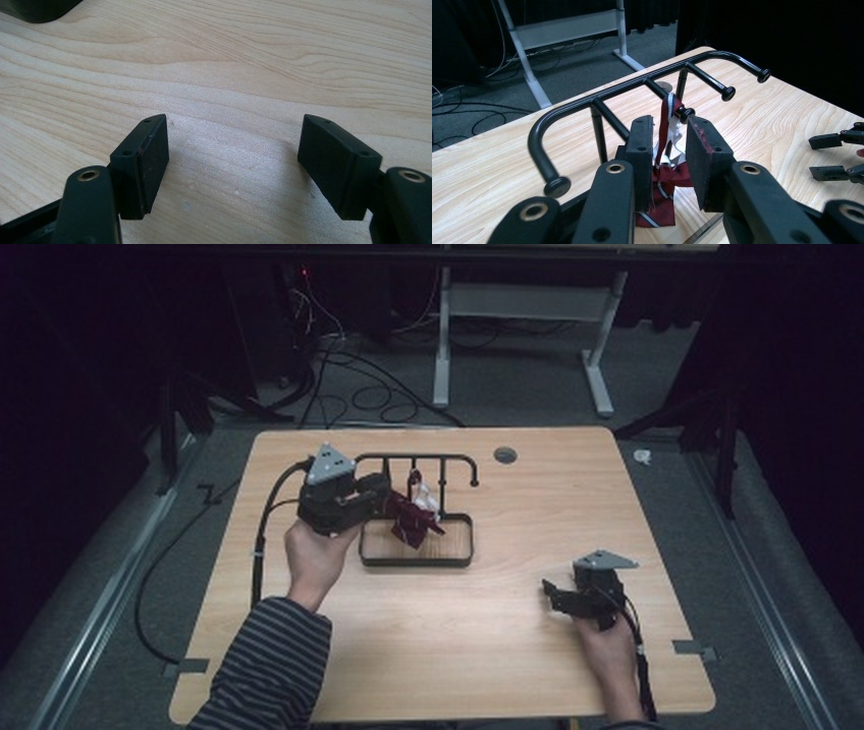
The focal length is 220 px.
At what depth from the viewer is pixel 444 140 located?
1.181m

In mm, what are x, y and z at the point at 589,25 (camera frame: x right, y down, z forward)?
(-418, -686, 1565)

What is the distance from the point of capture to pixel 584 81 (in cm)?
160.1

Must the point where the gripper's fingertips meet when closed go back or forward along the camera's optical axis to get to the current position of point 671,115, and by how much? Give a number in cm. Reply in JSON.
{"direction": "forward", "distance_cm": 4.6}

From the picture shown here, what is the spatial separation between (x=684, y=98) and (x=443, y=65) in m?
1.498

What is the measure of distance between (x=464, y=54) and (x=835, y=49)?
1687mm

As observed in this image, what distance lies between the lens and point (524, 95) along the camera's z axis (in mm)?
1487

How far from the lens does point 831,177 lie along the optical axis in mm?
304

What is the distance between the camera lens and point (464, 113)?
133.8 centimetres

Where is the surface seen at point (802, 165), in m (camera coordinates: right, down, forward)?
(0.243, 0.069, 0.345)

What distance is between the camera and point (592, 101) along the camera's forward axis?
152 millimetres

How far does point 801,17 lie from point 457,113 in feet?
6.054

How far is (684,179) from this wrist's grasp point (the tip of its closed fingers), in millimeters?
119

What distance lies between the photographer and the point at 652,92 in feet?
1.551

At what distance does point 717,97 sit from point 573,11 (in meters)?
1.640

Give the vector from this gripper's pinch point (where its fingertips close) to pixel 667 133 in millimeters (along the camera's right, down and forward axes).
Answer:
(5, 1, 56)

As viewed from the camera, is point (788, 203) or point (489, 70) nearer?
point (788, 203)

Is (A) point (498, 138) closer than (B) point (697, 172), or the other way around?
(B) point (697, 172)

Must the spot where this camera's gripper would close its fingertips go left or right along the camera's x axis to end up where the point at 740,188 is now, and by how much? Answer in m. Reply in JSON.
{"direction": "right", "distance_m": 0.017}

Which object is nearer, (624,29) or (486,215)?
(486,215)

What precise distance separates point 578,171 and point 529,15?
1669mm

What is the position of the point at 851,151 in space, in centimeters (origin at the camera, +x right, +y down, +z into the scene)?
(34.3, 4.8, 37.0)

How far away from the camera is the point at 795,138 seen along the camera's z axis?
389 millimetres

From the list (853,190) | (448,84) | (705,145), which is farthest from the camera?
(448,84)

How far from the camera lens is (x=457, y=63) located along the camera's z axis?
1.223 meters

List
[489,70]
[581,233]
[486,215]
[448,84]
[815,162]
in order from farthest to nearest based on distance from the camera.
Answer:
[489,70] > [448,84] > [815,162] > [486,215] > [581,233]

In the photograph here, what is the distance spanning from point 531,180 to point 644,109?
227mm
